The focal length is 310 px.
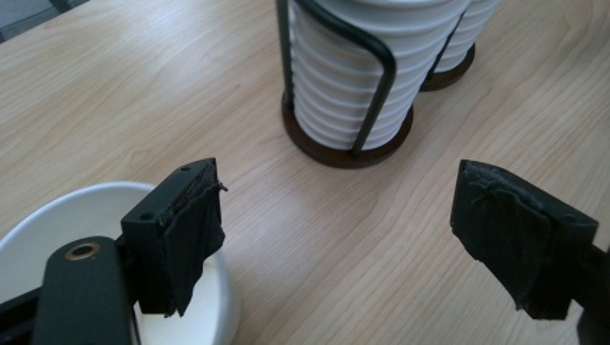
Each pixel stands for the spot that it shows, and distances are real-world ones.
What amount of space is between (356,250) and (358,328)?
0.049m

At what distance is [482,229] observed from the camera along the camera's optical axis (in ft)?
0.279

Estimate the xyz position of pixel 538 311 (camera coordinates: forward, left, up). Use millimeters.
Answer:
(70, -53, -31)

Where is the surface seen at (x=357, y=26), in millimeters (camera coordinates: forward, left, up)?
(128, -22, 60)

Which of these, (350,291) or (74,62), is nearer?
(350,291)

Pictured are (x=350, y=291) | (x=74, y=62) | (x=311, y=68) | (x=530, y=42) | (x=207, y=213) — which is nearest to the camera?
(x=207, y=213)

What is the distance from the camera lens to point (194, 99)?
266 mm

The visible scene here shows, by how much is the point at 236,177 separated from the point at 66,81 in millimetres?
181

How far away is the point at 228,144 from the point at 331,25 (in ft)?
0.477

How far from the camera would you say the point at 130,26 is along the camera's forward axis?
0.985 ft

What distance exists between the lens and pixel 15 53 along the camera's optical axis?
0.930ft

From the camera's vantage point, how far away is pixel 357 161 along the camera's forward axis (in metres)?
0.233

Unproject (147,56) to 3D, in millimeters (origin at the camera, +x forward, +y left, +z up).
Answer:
(285, 145, 107)

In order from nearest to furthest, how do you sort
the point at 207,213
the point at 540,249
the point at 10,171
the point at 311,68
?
the point at 540,249 < the point at 207,213 < the point at 311,68 < the point at 10,171

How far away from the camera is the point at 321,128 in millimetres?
218

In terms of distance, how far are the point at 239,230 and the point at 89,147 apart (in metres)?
0.140

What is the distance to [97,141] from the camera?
0.247 metres

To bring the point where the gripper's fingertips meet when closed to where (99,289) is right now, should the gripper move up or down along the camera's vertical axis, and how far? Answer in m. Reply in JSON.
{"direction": "down", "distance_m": 0.019}

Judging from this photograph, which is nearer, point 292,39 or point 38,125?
point 292,39

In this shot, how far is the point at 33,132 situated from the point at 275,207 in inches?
8.11

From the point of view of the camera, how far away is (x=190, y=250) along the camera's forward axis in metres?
0.078

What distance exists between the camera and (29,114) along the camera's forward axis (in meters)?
0.256

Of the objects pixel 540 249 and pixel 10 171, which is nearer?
pixel 540 249

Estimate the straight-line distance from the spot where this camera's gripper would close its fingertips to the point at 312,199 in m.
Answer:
0.122

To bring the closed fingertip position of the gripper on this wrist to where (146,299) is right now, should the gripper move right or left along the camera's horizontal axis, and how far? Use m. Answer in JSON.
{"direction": "left", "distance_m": 0.046}

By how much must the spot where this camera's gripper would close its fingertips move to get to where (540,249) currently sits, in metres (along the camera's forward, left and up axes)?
(-0.044, -0.041, -0.015)
